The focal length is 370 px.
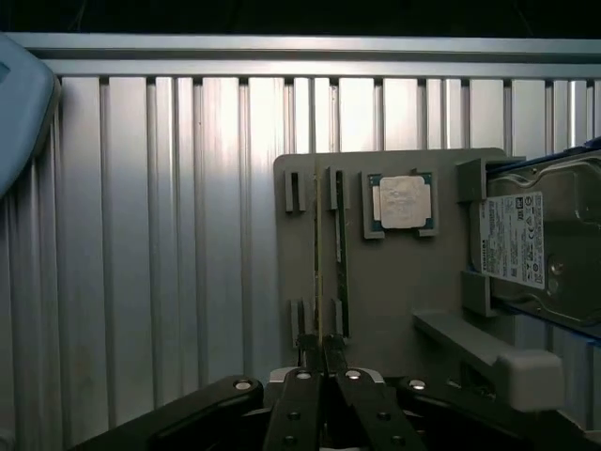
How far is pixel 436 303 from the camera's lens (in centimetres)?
32.4

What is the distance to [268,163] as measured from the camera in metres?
0.322

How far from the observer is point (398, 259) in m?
0.322

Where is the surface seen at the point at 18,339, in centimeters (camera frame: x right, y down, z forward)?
(-24.2, 9.4, 31.5)

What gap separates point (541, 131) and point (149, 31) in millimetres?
1119

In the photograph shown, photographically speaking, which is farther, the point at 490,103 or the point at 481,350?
the point at 490,103

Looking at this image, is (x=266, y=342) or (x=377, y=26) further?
(x=377, y=26)

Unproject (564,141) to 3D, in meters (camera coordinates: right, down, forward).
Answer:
(0.245, -0.082, 0.337)

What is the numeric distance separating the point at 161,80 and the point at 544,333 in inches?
16.30

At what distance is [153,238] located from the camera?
31.9cm

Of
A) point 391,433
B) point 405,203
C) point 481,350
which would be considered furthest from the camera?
point 405,203

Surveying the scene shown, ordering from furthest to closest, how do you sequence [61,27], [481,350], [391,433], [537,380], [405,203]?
[61,27] > [405,203] > [481,350] > [537,380] > [391,433]

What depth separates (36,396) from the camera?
316 millimetres

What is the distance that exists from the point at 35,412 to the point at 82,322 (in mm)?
88

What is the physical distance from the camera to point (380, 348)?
1.052 feet

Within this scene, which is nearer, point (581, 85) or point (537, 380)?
point (537, 380)

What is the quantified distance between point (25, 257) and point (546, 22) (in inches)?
58.89

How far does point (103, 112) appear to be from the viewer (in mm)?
319

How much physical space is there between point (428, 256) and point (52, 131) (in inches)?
13.47

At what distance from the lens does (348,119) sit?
1.070 feet

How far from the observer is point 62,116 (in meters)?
0.314

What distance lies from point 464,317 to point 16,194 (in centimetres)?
40.3

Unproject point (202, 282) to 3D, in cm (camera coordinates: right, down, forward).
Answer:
(-8.4, 4.5, 32.1)
